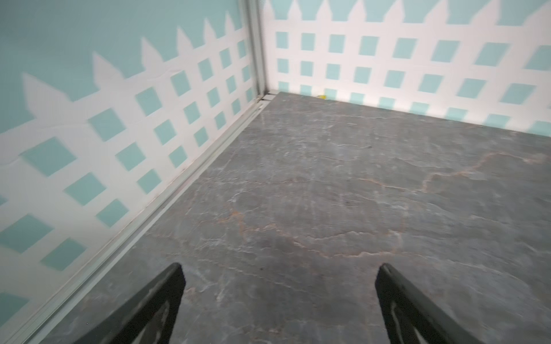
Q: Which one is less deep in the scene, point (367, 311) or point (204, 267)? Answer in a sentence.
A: It looks like point (367, 311) is nearer.
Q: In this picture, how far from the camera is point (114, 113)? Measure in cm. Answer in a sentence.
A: It's roughly 24.1 cm from the lens.
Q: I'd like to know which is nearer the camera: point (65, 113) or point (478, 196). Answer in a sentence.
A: Point (65, 113) is the nearer one.
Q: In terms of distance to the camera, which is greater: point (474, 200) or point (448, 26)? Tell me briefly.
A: Point (448, 26).
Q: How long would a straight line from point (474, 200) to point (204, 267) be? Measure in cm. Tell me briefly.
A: Close to 31.7 cm.
